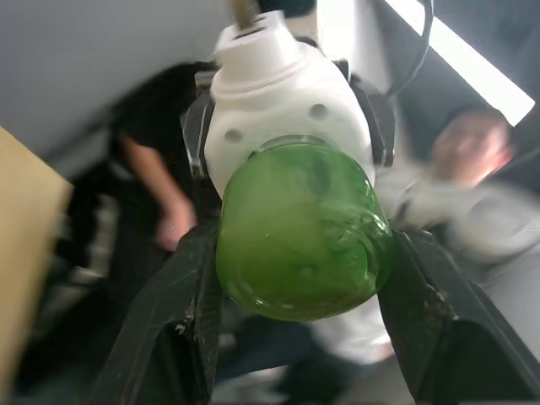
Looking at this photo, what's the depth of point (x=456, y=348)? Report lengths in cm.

~6.0 cm

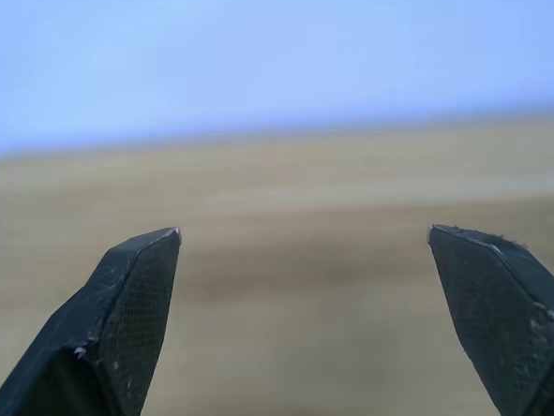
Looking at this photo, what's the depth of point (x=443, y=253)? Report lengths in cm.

~9.5 cm

